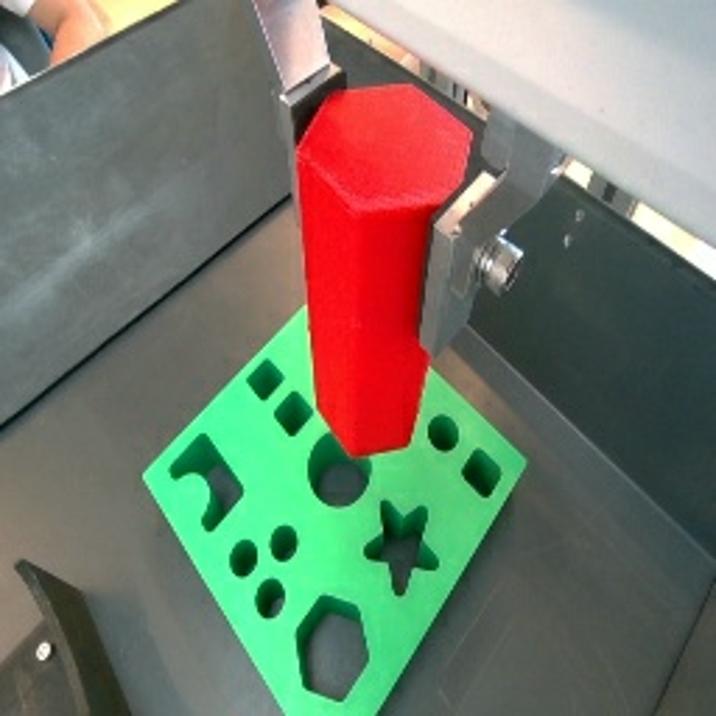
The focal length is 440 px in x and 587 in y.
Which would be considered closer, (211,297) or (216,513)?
(216,513)

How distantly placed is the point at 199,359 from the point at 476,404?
29.3 centimetres

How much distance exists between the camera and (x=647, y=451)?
0.371 meters

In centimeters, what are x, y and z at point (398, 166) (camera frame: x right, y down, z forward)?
(1.3, -3.8, 11.6)

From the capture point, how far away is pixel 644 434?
366mm

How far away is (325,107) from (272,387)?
0.310 metres

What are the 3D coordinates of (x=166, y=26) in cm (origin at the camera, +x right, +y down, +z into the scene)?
(-18.7, -25.3, 43.9)

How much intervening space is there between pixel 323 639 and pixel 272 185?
0.424 metres

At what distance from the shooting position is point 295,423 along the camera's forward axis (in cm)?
41.0

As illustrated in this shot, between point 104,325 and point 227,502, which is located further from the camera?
point 104,325

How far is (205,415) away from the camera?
38.3cm

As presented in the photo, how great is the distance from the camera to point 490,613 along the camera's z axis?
0.354 m

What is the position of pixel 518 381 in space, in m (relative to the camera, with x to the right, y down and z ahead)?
(0.173, 0.018, 0.447)

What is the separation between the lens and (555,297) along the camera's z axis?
1.238 feet

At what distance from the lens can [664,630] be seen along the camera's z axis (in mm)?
345

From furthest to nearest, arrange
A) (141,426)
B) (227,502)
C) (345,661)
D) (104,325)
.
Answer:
(104,325) → (141,426) → (227,502) → (345,661)

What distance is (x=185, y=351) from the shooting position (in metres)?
0.475

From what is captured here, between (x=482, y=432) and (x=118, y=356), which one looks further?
(x=118, y=356)

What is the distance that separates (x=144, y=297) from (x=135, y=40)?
19.9 cm

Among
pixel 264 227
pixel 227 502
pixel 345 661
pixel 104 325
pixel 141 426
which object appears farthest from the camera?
pixel 264 227

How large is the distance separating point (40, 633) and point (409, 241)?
0.404 meters

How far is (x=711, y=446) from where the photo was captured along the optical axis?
0.327 metres

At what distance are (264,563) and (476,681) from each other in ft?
0.581
